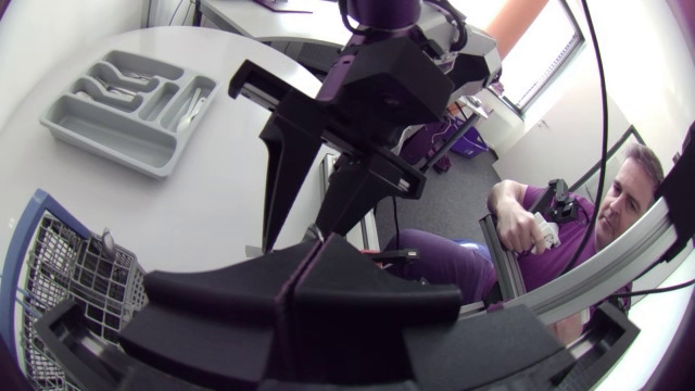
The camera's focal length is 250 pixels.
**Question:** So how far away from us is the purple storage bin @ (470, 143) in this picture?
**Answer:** 247.3 cm

